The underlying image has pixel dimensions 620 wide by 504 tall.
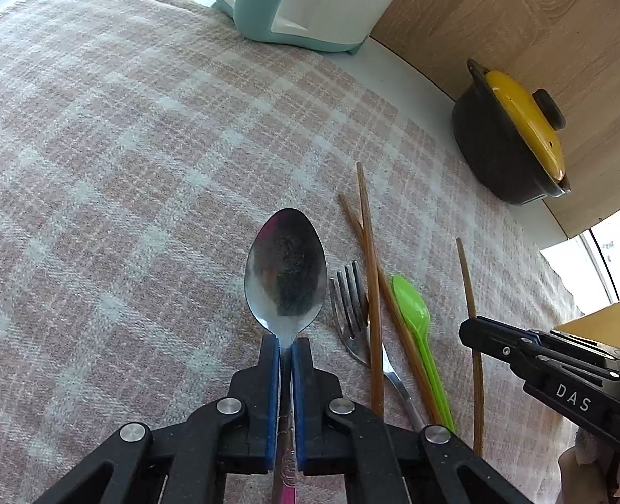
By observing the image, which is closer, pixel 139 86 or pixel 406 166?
pixel 139 86

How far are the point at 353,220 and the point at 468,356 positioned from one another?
132 millimetres

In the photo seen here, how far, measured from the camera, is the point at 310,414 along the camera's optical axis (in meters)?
0.08

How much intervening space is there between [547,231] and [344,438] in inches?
18.85

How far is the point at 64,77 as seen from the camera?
0.444 ft

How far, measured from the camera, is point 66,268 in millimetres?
109

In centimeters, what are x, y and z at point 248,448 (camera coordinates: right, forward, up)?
(-1.4, 6.4, -4.8)

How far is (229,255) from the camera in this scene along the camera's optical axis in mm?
148

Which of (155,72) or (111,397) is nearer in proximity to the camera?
(111,397)

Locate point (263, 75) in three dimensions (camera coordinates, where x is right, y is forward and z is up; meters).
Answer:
(-0.032, 0.205, 0.134)

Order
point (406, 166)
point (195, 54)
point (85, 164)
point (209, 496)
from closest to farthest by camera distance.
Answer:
point (209, 496) → point (85, 164) → point (195, 54) → point (406, 166)

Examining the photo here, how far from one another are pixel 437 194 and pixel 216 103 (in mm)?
185

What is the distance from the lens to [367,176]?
0.693ft

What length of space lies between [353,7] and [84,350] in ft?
1.01

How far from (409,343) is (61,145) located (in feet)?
0.77

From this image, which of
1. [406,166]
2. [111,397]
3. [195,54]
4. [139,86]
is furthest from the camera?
[406,166]

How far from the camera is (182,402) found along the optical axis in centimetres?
11.4

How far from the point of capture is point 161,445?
0.06 metres

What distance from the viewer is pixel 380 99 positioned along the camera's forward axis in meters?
0.26

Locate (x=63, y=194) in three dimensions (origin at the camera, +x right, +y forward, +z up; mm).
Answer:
(-123, 118, 31)

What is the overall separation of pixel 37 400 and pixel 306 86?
26.5 cm

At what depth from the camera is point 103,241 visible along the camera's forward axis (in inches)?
4.79

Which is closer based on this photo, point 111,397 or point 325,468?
point 325,468
